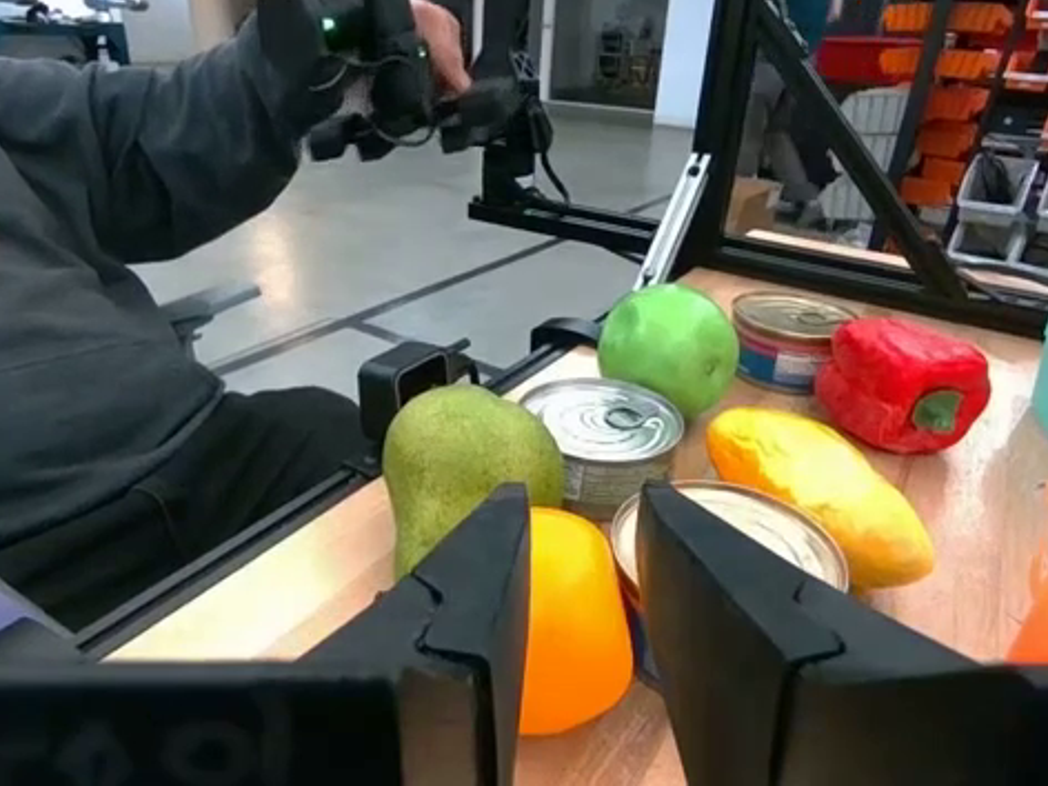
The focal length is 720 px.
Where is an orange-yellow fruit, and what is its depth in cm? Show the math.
Pixel: (578, 631)
Edges: (574, 727), (585, 521)
Size in pixels = sqrt((585 - 574)^2 + (727 - 521)^2) = 206 px
Real size ≈ 6.3 cm
Depth = focal length * real size / size in pixels = 720 * 6.3 / 206 = 22.0 cm
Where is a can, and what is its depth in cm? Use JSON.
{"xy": [784, 323], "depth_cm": 47.7}
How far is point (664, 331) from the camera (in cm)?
40.2
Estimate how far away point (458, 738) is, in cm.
4.9
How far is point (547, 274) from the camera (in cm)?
291.9
